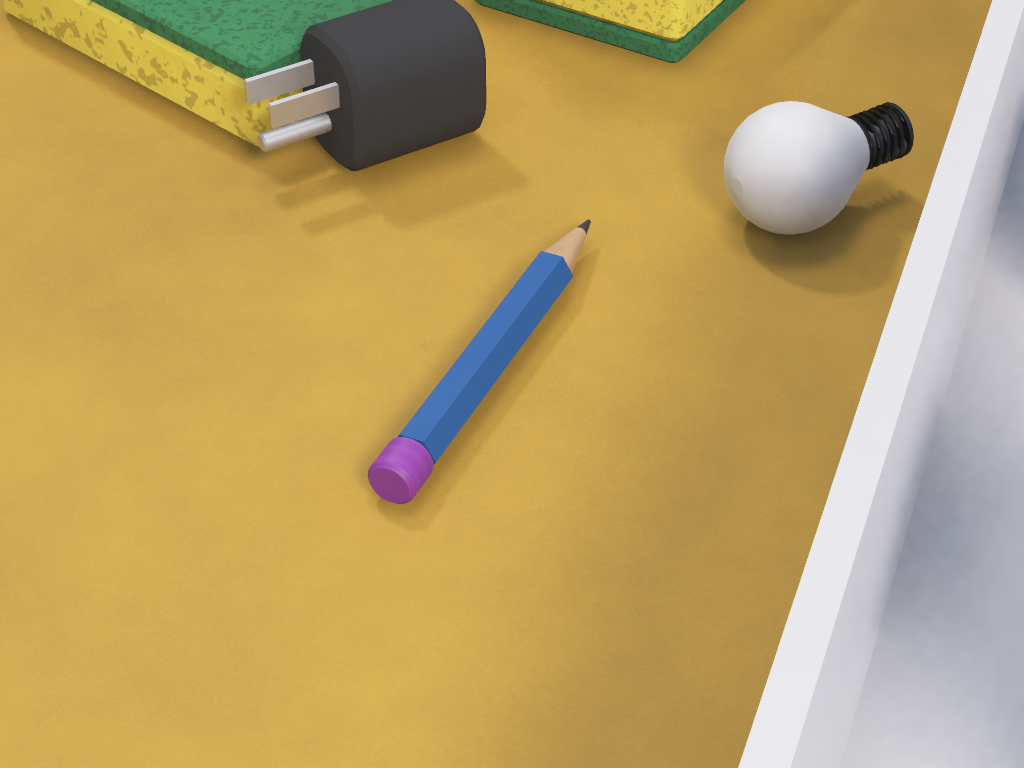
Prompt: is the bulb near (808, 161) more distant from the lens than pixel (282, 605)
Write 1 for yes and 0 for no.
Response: 1

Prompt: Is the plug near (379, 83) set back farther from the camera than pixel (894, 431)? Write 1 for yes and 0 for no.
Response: 1

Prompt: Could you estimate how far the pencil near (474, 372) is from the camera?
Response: about 44.7 centimetres

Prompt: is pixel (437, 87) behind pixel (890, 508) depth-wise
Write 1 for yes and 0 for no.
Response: 1

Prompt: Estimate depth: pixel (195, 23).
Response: about 53.1 centimetres

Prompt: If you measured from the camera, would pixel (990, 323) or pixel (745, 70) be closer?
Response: pixel (990, 323)

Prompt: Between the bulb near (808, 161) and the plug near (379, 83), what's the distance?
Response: about 10.3 centimetres

